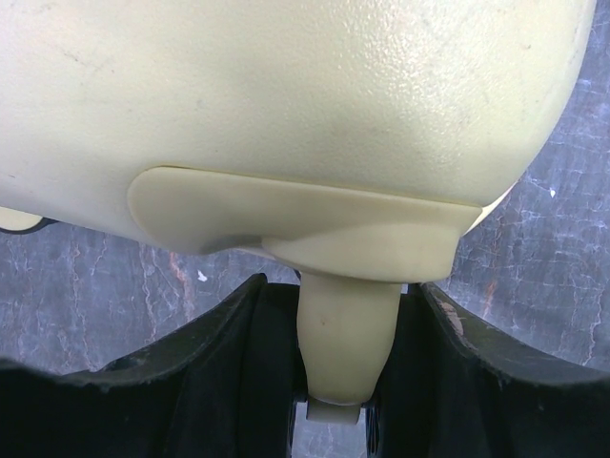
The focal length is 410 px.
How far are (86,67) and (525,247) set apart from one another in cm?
30.4

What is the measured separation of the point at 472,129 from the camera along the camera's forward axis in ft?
0.290

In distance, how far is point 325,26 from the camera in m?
0.079

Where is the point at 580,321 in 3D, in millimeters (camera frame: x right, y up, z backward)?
(214, -72, -299)

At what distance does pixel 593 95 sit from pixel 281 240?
0.290 m

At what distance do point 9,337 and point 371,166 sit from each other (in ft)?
1.475

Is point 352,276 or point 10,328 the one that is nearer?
point 352,276

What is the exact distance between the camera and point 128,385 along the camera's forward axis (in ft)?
0.179

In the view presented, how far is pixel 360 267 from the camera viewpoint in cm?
9.7

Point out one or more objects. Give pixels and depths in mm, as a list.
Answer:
- shell (248, 95): 86 mm
- yellow wheel stem (349, 336): 106 mm

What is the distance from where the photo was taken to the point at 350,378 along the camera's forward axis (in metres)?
0.110

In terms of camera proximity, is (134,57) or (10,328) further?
(10,328)

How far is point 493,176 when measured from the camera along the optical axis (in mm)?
95

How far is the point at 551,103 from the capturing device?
93mm

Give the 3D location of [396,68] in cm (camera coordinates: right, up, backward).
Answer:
(1.8, 3.2, -8.2)

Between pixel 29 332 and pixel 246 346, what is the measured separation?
38.6cm

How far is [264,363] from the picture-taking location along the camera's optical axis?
112mm
